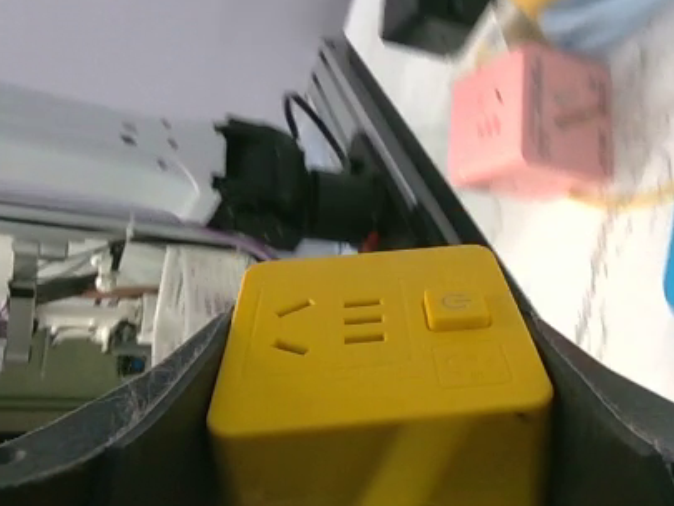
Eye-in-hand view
Nearer to camera: the surface at [643, 438], or the surface at [563, 232]?
A. the surface at [643, 438]
B. the surface at [563, 232]
A. the surface at [643, 438]
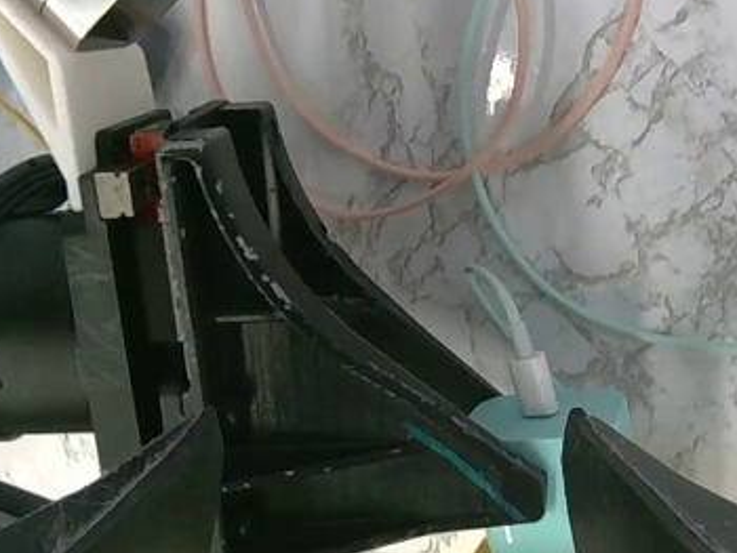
Nearer to camera: the surface at [354, 101], or the surface at [575, 11]?
A. the surface at [354, 101]
B. the surface at [575, 11]
B. the surface at [575, 11]
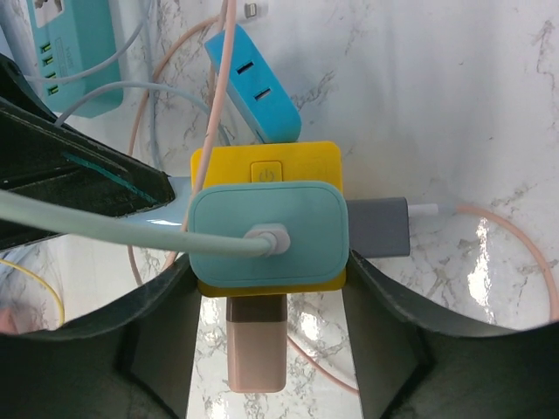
Nearer to camera: the surface at [202, 276], or the surface at [355, 192]?
A. the surface at [202, 276]
B. the surface at [355, 192]
A. the surface at [202, 276]
